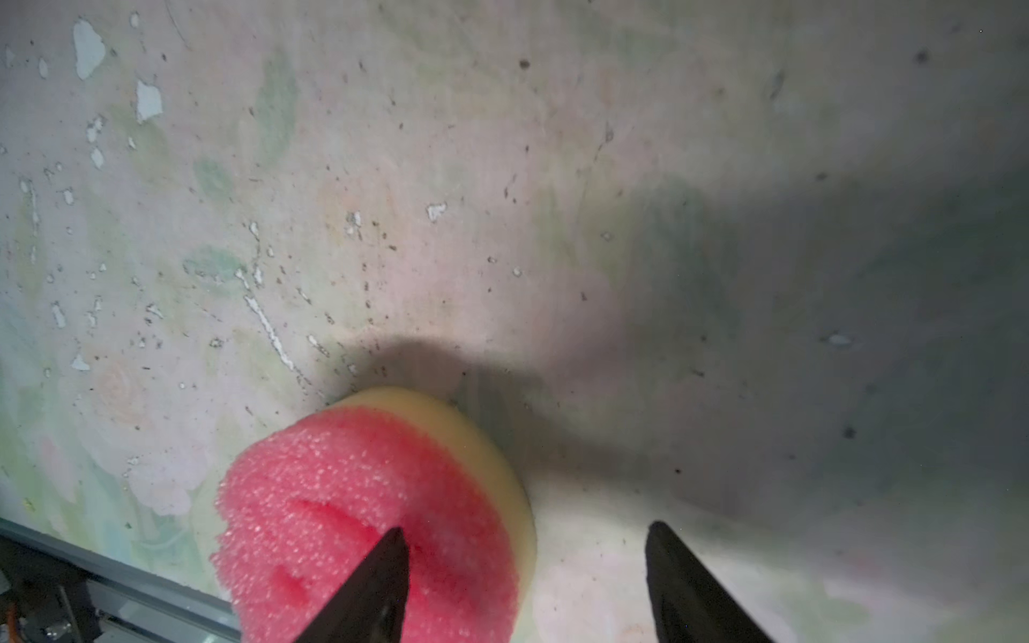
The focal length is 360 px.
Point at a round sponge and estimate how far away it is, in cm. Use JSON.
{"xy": [357, 501], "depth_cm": 9.8}
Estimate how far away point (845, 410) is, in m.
0.092
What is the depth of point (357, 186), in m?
0.120
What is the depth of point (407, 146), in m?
0.112
